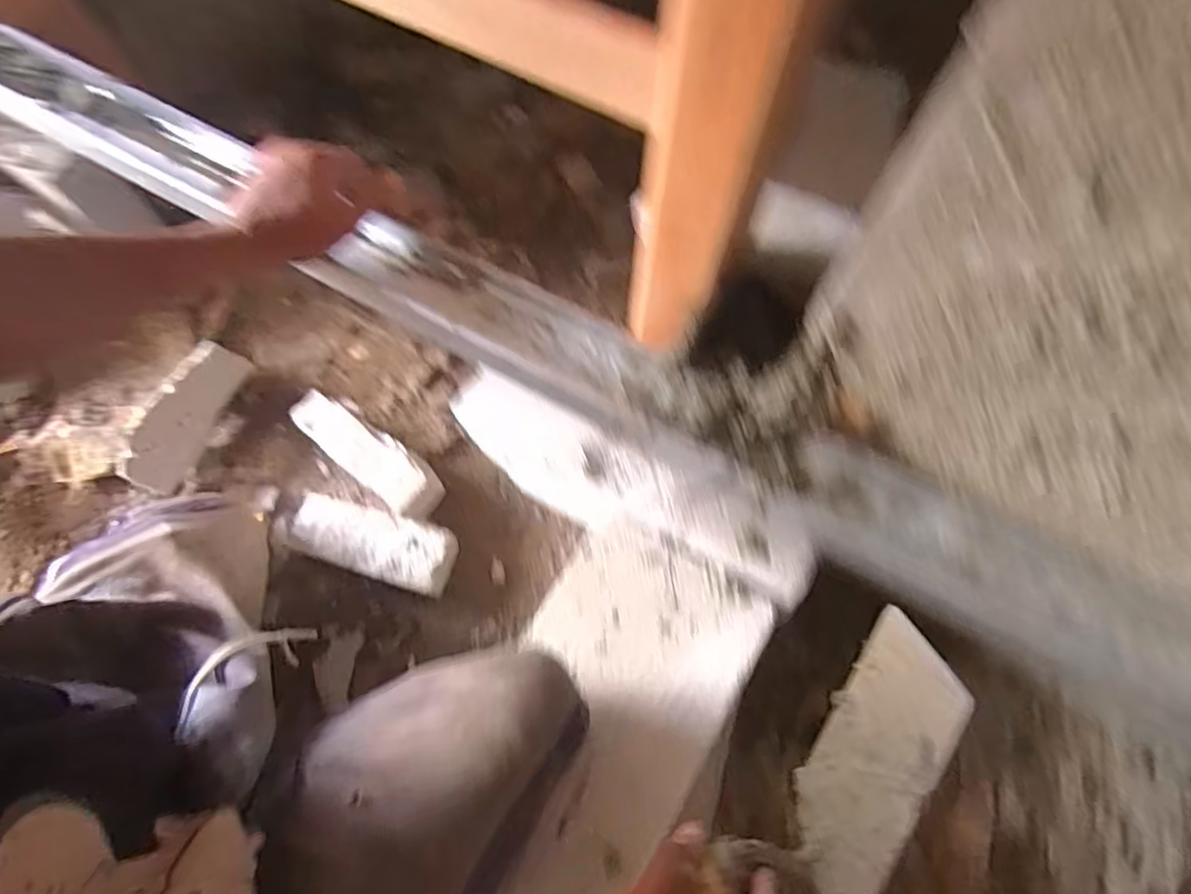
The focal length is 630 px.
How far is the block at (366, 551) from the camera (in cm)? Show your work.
Edges: (277, 511), (452, 569)
Physical span: about 22.4 cm
Span in pixels = sqrt((452 - 277)^2 + (569 - 511)^2) = 184 px
Depth = focal length * physical span / span in pixels = 630 * 22.4 / 184 = 76.7 cm
